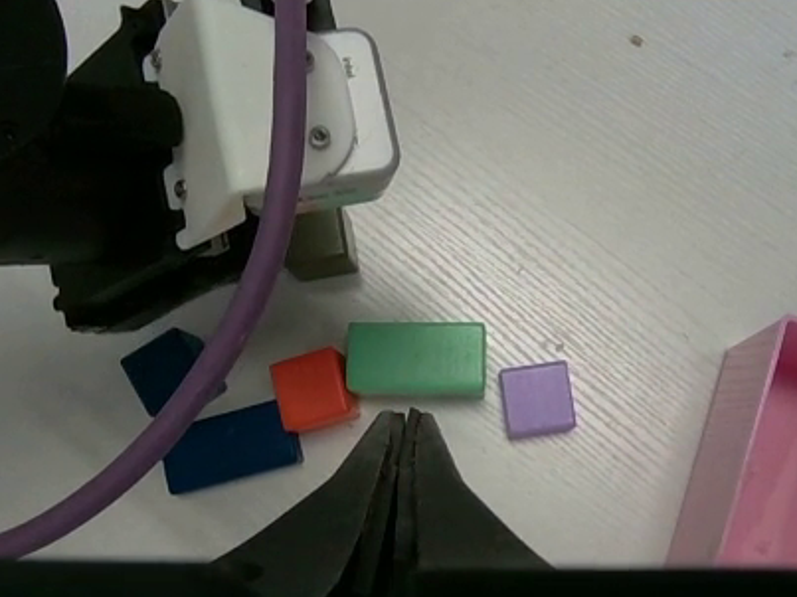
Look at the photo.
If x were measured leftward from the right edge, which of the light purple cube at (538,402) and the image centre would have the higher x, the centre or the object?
the centre
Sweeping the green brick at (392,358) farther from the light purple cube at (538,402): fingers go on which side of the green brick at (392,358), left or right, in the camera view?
right
